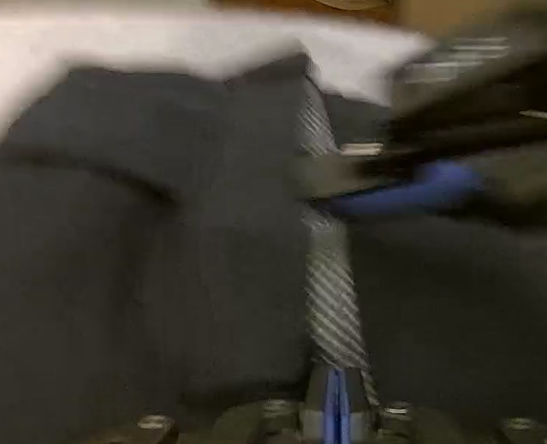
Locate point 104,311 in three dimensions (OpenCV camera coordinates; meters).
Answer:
(-0.055, 0.028, 0.175)

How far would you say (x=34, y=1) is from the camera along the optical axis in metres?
1.418

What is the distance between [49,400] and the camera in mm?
147

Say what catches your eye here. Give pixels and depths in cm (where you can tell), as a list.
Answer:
- grey mesh lining strip [333,300]
- dark navy garment [91,271]: 18.6 cm

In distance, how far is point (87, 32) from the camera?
372mm

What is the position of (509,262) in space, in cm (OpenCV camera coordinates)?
(9.4, 1.6, 21.0)

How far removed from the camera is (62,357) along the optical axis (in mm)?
159

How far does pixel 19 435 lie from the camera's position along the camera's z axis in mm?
137

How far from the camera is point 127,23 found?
0.390 metres

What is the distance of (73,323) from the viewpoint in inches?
6.67

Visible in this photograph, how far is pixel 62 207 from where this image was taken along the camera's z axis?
204 mm
